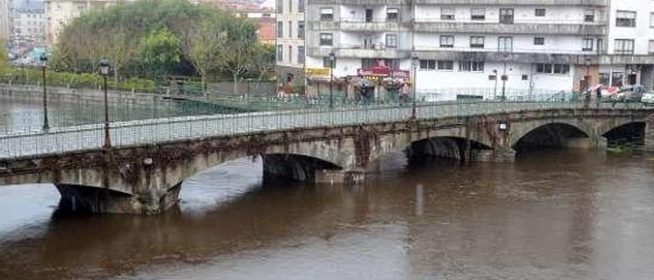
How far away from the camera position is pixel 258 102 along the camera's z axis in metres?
53.3

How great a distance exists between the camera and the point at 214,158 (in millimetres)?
34522

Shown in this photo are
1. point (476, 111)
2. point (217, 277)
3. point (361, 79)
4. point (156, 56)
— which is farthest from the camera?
point (156, 56)

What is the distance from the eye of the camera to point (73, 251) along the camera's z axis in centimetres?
2862

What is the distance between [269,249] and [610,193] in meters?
18.4

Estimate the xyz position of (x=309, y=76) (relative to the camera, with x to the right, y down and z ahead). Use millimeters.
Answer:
(-1429, -5369, 71994)

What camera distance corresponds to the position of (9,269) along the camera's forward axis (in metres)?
26.5

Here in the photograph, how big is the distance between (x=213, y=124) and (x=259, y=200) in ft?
12.9

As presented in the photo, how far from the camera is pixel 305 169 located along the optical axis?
41.2 metres

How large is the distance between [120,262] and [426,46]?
145 feet

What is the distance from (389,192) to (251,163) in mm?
11022

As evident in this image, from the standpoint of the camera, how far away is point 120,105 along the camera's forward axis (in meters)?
69.0

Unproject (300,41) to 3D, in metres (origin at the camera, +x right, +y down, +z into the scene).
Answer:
(-2.36, -8.71, 75.36)

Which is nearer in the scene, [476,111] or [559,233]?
[559,233]

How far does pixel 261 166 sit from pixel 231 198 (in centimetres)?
894

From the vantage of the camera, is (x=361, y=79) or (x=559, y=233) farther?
(x=361, y=79)

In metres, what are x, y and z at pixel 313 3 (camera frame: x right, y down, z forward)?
(-1.14, -11.31, 70.84)

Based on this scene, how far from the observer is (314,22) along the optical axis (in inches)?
2796

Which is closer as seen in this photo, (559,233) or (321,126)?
(559,233)

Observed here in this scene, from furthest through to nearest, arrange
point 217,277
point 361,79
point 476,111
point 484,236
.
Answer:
point 361,79
point 476,111
point 484,236
point 217,277

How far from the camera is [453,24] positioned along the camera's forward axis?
65.9 meters

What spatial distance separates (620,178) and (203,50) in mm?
42698

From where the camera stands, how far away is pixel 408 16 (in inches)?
2696
